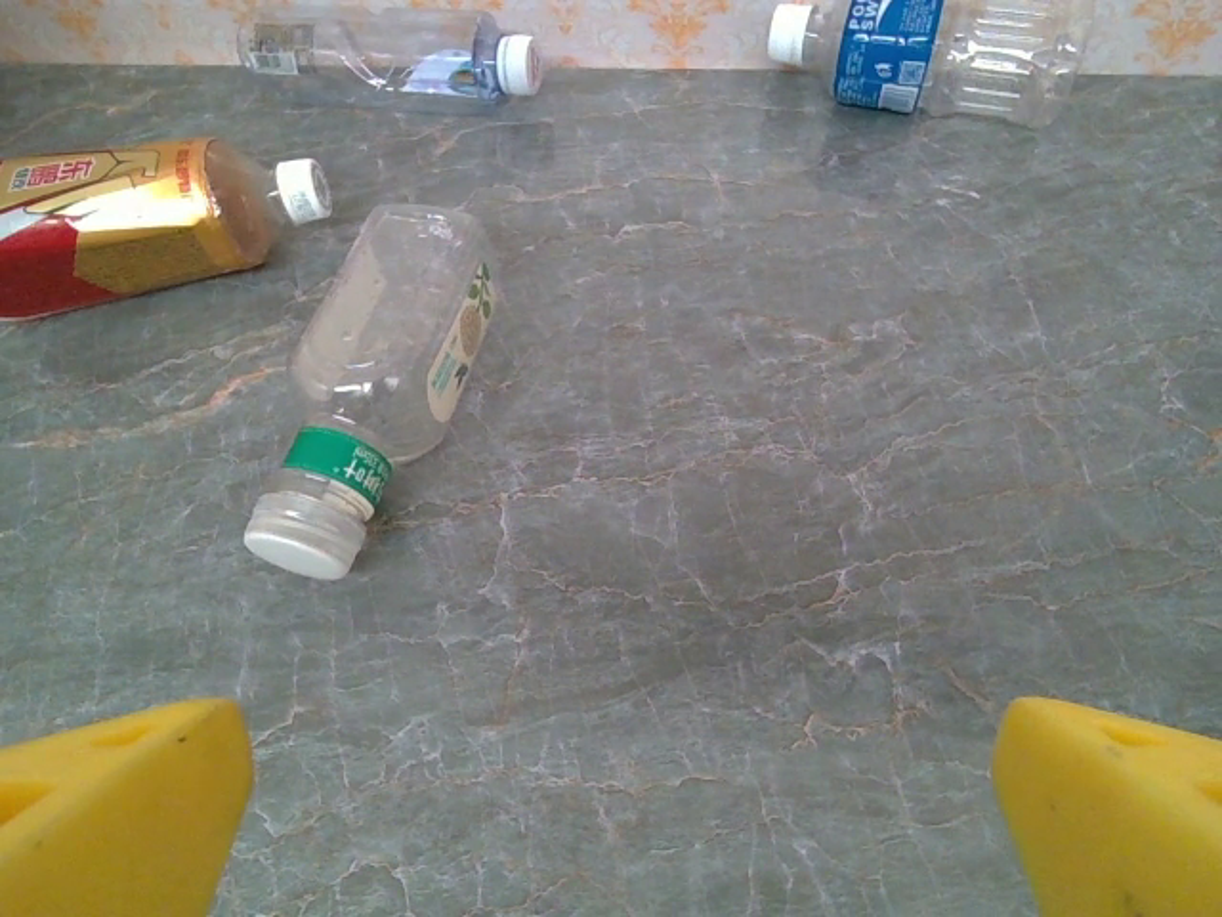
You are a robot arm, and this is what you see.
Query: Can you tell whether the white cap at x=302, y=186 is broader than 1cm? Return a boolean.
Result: True
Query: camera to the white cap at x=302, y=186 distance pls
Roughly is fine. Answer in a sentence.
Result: Its depth is about 37cm.
